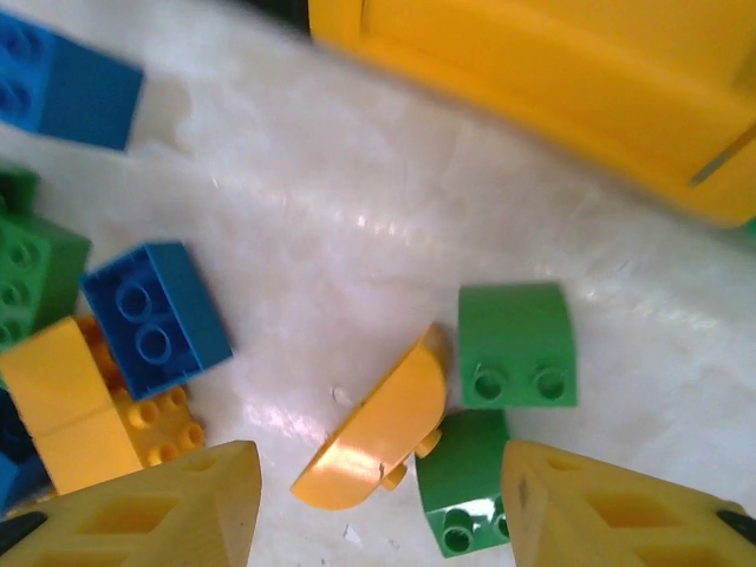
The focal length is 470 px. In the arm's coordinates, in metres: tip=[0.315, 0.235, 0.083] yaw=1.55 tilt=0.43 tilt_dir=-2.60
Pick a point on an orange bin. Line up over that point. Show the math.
Orange bin: at (554, 71)
Spot straight below the gripper: (413, 402)
Offset right in the image ≈ 0.034 m
Offset up in the image ≈ 0.083 m
Image right, in the arm's axes = (cos(yaw), sin(yaw)) = (cos(1.55), sin(1.55)) = (0.021, 1.000)
Image up, in the arm's axes = (-sin(yaw), cos(yaw)) = (-1.000, 0.021)
Move = offset right × image right + offset up × image up = 0.034 × (0.021, 1.000) + 0.083 × (-1.000, 0.021) = (-0.082, 0.036) m
New position = tip + move = (0.315, 0.235) + (-0.082, 0.036) = (0.233, 0.271) m
Distance to move = √((-0.082)² + 0.036²) = 0.090 m
Lined up before the move (within 0.02 m)? 0.090 ≥ 0.02, so no
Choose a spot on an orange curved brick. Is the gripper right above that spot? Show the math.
Orange curved brick: at (369, 427)
Spot straight below the gripper: (413, 402)
Offset right in the image ≈ -0.013 m
Offset up in the image ≈ -0.008 m
Image right, in the arm's axes = (cos(yaw), sin(yaw)) = (cos(1.55), sin(1.55)) = (0.021, 1.000)
Image up, in the arm's axes = (-sin(yaw), cos(yaw)) = (-1.000, 0.021)
Move = offset right × image right + offset up × image up = -0.013 × (0.021, 1.000) + (-0.008) × (-1.000, 0.021) = (0.008, -0.013) m
New position = tip + move = (0.315, 0.235) + (0.008, -0.013) = (0.323, 0.222) m
Distance to move = √(0.008² + (-0.013)²) = 0.015 m
Lined up (within 0.02 m)? 0.015 < 0.02, so yes
